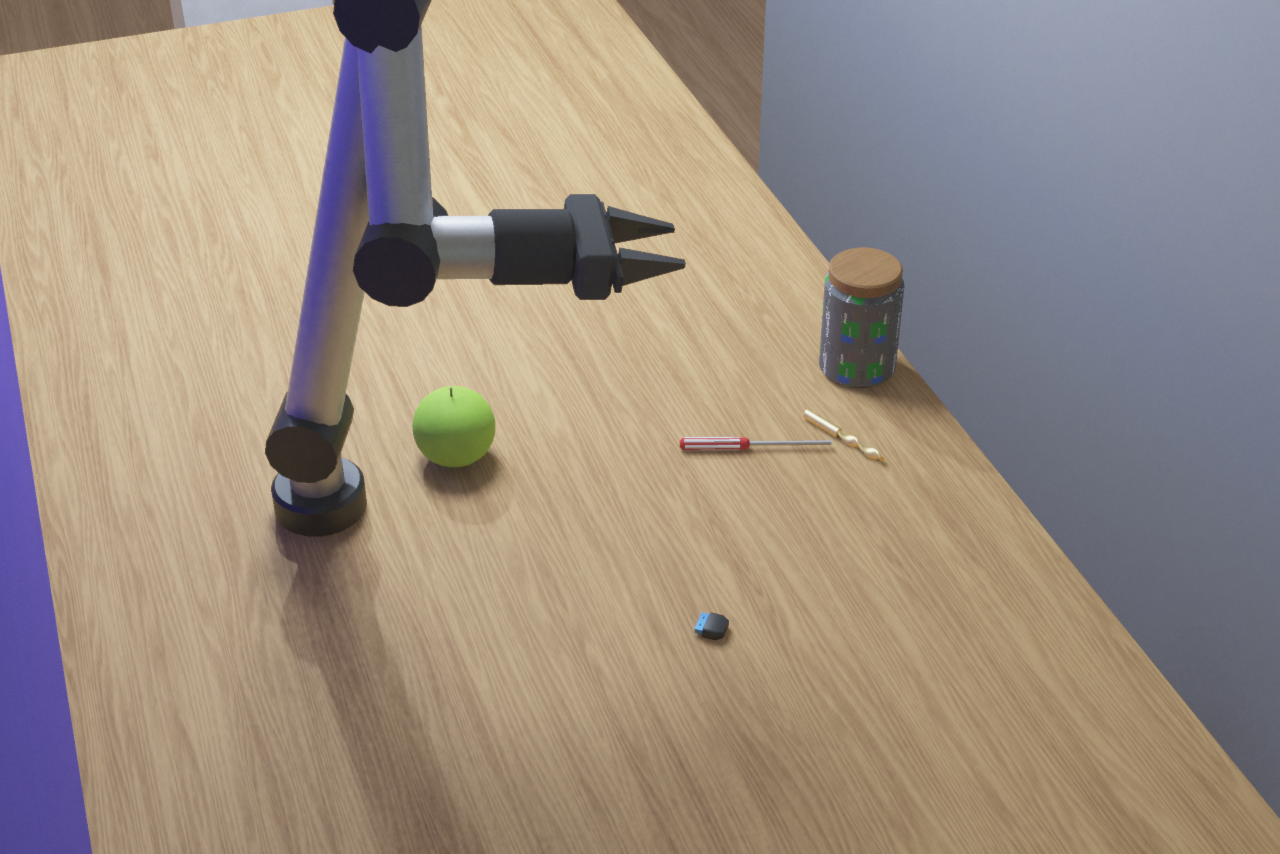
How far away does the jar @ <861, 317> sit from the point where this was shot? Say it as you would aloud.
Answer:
One hundred eighty-two centimetres
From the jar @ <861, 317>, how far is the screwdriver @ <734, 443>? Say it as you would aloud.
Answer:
Eighteen centimetres
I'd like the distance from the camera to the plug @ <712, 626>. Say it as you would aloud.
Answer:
One hundred fifty-nine centimetres
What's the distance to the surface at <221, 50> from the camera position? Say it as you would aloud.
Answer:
Two hundred forty-eight centimetres
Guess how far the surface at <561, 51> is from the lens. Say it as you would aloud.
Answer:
Two hundred forty-eight centimetres
